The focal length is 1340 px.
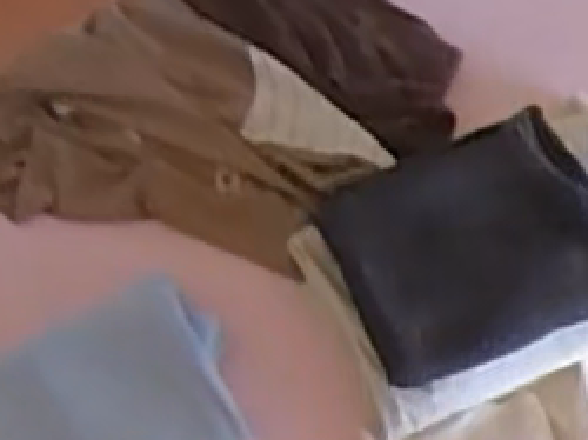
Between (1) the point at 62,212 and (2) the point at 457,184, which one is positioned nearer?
(2) the point at 457,184

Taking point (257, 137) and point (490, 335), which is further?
point (257, 137)

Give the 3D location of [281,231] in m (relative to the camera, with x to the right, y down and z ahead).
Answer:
(-0.010, 0.010, 1.118)

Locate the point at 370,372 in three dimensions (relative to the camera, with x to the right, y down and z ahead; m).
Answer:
(0.060, 0.121, 1.052)

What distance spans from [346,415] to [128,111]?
1.077 ft

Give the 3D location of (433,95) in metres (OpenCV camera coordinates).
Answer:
(0.122, -0.109, 1.174)

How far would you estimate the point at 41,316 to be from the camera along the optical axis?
1.087 meters

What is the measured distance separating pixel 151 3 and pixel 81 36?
68mm

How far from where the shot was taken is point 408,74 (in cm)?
119.4

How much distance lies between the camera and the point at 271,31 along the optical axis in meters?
1.204

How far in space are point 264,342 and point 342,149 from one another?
18.0 centimetres

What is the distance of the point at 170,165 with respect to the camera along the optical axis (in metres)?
1.146

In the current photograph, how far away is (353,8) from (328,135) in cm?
15.2

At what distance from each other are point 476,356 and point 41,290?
1.169 feet

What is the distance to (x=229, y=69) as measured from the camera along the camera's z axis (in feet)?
3.859

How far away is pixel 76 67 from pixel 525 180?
0.403 meters

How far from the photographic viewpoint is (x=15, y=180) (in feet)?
3.903

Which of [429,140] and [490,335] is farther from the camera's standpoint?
[429,140]

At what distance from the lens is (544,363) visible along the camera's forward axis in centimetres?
105.7

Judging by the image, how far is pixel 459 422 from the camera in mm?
1042

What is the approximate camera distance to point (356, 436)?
1.040 m
